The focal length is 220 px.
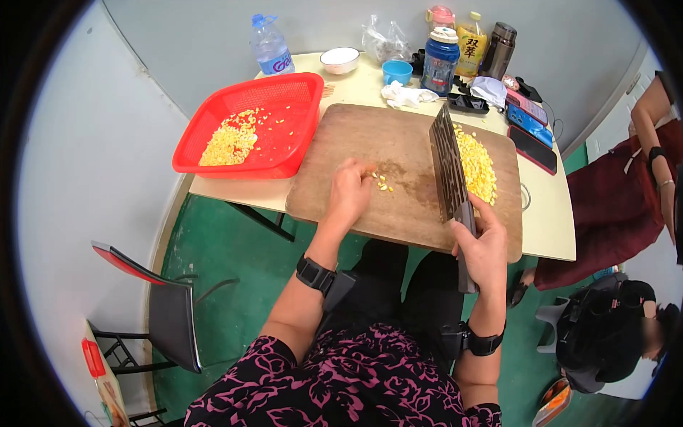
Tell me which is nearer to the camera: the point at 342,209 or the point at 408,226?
the point at 342,209

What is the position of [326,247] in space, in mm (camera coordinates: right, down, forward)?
(-22, 48, 316)

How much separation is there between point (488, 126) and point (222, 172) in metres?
0.638

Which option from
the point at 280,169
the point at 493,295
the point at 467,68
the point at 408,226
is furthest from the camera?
the point at 467,68

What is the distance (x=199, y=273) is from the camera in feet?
3.921

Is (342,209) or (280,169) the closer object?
(342,209)

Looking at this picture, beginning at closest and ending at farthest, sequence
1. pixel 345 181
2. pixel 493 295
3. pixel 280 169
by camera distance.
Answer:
pixel 493 295
pixel 345 181
pixel 280 169

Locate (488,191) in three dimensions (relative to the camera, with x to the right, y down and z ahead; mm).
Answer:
(267, -42, 337)

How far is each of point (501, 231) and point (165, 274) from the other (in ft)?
6.089

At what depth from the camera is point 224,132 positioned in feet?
1.715

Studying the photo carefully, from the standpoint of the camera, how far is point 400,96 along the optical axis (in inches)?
18.46

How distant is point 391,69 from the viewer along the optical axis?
0.493 metres

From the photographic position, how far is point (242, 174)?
1.362 ft

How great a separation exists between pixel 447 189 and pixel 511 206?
0.520 ft

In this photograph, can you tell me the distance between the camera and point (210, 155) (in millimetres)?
492

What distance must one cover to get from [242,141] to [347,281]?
1.413 feet

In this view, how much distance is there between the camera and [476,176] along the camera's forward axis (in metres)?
0.346

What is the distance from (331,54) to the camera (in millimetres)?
524

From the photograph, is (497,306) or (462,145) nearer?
(497,306)

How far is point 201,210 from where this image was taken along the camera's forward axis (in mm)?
1373

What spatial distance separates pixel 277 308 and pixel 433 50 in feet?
2.006

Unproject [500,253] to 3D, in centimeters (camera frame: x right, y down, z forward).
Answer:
(18.3, 4.6, 20.4)

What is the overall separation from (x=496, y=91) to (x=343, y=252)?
3.221ft
